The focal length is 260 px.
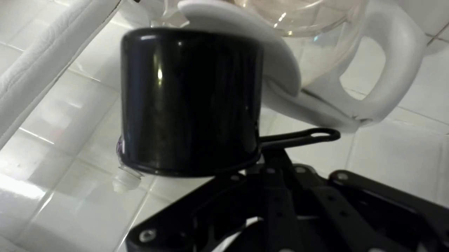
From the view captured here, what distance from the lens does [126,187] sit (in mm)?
272

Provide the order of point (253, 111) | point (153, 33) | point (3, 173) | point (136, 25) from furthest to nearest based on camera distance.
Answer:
1. point (136, 25)
2. point (3, 173)
3. point (253, 111)
4. point (153, 33)

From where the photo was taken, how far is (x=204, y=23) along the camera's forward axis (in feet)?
0.467

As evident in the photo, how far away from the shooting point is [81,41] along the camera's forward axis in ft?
1.040

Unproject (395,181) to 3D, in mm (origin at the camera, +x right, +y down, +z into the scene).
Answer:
(212, 67, 323)

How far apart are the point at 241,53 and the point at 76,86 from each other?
0.347 metres

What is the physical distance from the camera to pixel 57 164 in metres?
0.331

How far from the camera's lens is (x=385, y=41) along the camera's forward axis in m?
0.212

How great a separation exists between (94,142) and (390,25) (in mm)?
351

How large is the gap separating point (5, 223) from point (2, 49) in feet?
0.892

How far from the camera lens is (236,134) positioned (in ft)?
0.398

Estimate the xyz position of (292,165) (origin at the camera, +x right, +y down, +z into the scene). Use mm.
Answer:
(34, 19, 133)

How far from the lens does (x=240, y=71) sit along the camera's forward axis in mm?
117

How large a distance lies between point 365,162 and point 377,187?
0.820 feet

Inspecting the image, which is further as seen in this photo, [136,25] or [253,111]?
[136,25]

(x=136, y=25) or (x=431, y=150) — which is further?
(x=136, y=25)

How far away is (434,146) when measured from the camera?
1.119 ft
